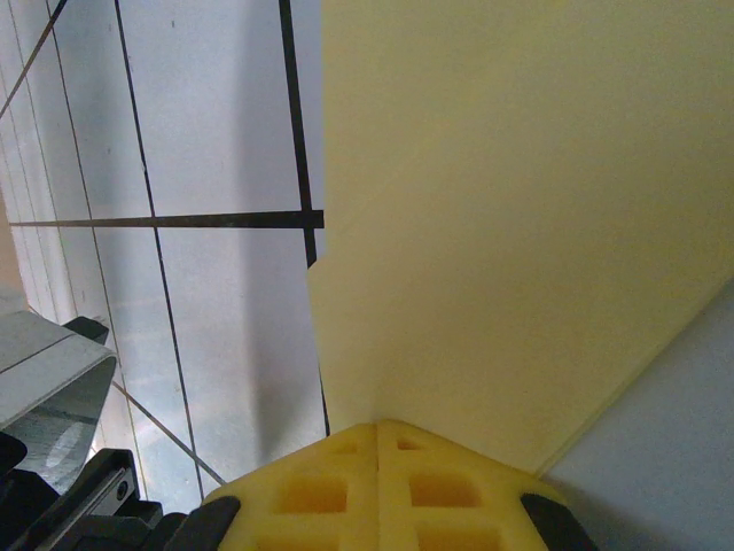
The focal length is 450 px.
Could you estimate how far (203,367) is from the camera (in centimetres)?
16.4

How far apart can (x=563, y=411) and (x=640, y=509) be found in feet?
0.049

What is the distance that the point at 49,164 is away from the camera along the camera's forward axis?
0.971ft

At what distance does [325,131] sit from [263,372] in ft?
0.240

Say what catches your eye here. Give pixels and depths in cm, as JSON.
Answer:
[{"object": "paper", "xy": [516, 207], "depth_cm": 6.4}]

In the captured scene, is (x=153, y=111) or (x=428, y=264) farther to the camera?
(x=153, y=111)

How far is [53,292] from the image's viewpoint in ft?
1.283

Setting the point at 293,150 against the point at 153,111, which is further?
the point at 153,111

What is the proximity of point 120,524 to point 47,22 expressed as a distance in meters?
0.246

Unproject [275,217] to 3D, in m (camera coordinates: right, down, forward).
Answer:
(-0.022, -0.015, 0.109)

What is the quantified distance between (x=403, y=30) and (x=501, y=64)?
1.9 centimetres

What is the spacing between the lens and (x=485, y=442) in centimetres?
7.5

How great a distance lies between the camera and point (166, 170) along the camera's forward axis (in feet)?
0.502

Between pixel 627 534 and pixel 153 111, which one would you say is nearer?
pixel 627 534

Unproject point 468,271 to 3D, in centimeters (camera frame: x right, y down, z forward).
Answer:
(1.6, -0.1, 7.1)

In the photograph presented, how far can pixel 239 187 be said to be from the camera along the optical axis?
0.392 feet

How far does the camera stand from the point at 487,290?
6.9 cm

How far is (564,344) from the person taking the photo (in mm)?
63
